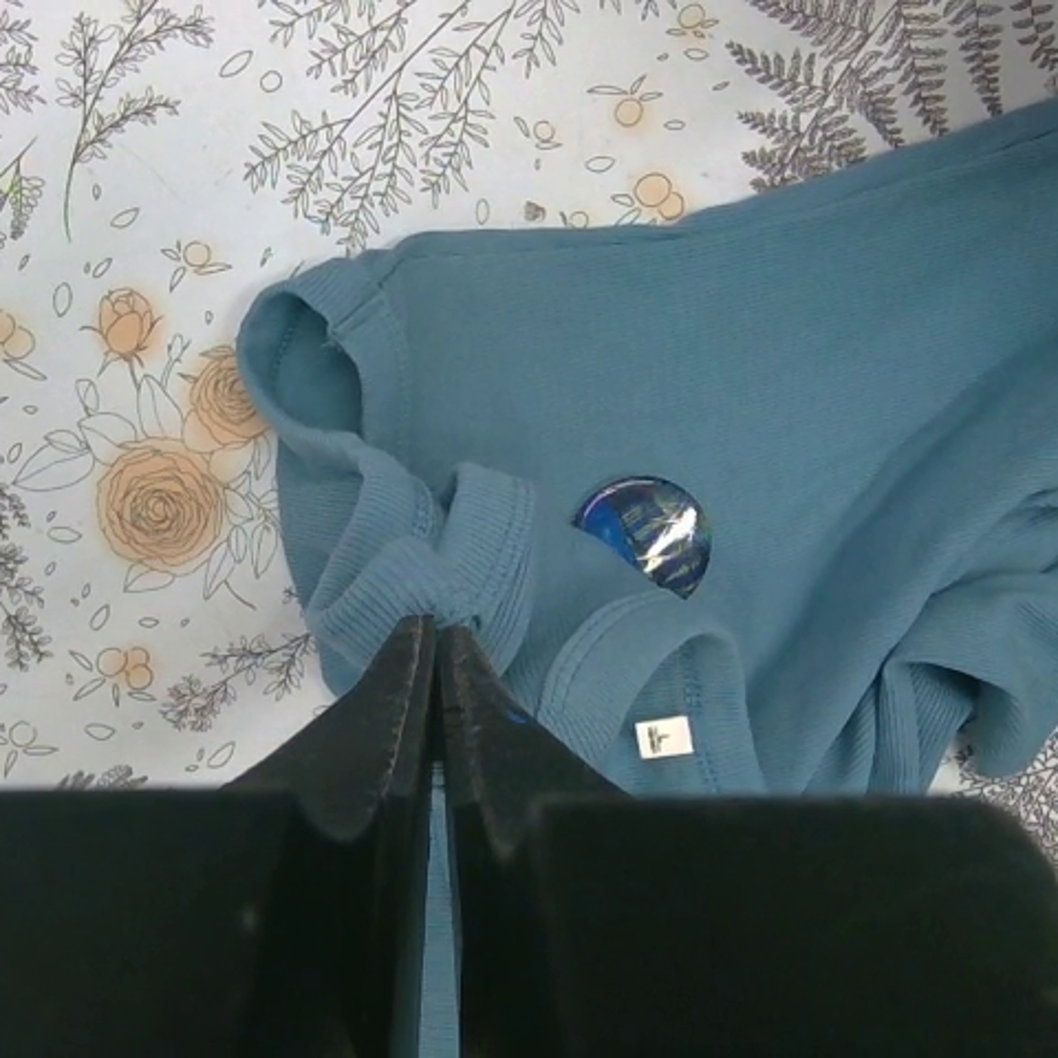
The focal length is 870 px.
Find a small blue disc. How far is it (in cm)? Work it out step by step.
Position in the image: (651, 523)
Endpoints: (604, 489), (705, 562)
Size in the image = sqrt((705 - 604)^2 + (562 - 489)^2) = 125 px
True size: about 4.0 cm
Distance from the camera = focal length * true size / size in the image = 870 * 4.0 / 125 = 27.8 cm
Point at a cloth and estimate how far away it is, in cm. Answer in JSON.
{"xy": [940, 549], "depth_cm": 24.9}
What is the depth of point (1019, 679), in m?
0.246
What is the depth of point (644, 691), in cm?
25.4
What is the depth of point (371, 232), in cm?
26.0
